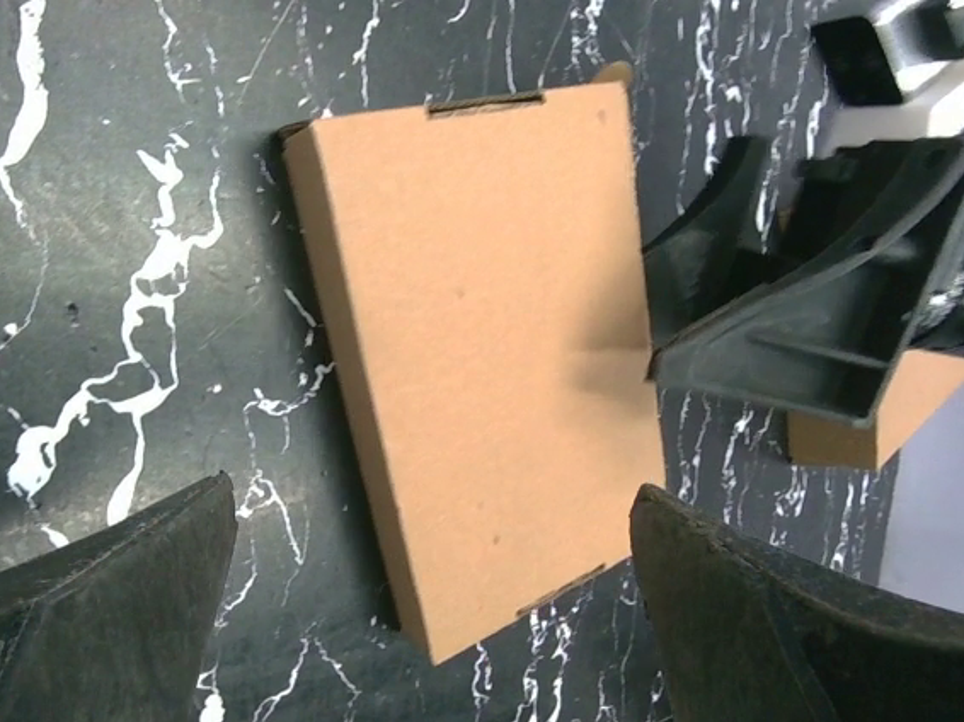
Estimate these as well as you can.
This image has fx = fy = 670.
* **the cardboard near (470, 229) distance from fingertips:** 0.117 metres
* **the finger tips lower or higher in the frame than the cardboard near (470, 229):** lower
